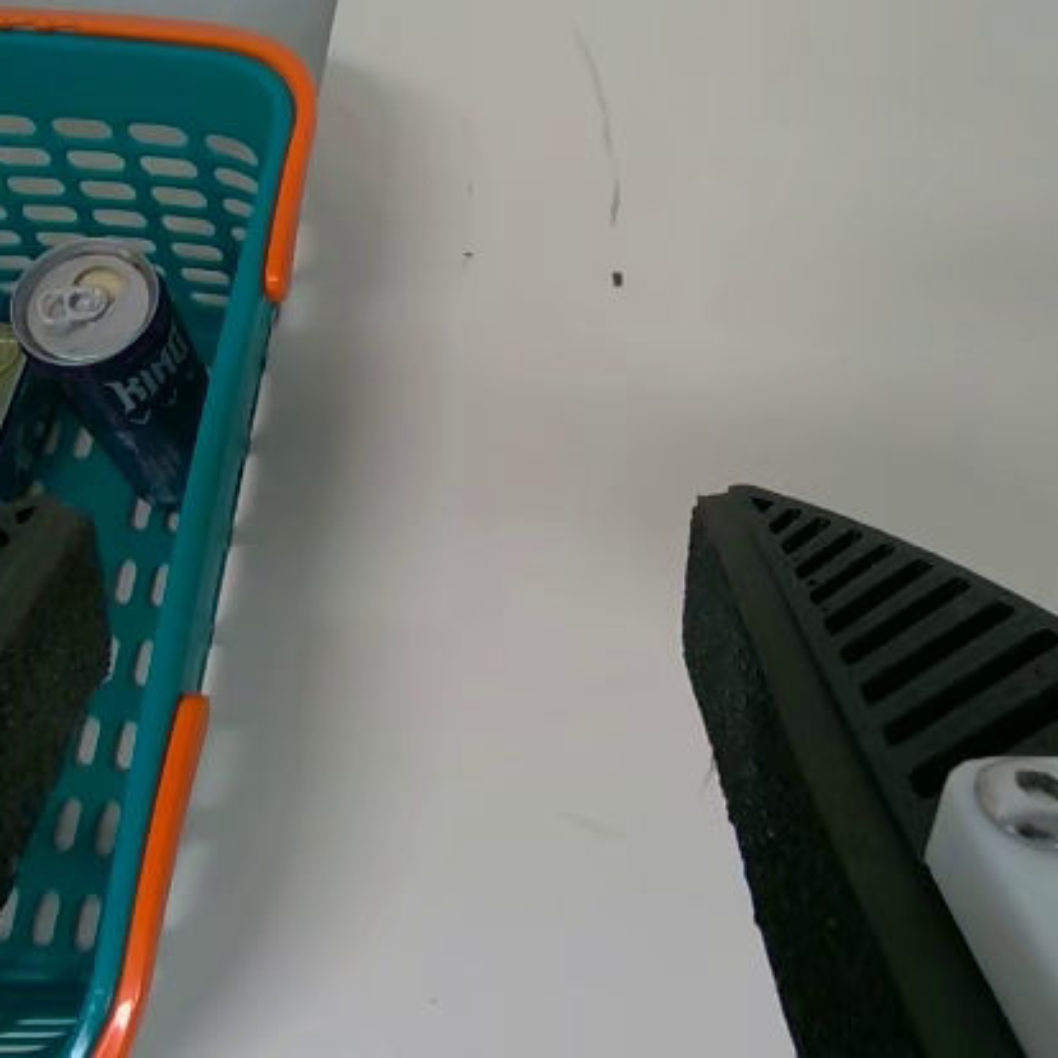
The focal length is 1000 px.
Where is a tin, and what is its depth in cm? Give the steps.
Location: (95, 323)
Edge pixels: (77, 408), (180, 321)
Size in the image = √((180 − 77)² + (408 − 321)²) = 135 px
Physical size ≈ 5.1 cm
Depth = focal length × physical size ÷ size in the image = 1000 × 5.1 ÷ 135 = 37.8 cm
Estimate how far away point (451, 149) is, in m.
0.410
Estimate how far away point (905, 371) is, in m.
0.368
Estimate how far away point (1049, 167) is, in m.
0.406
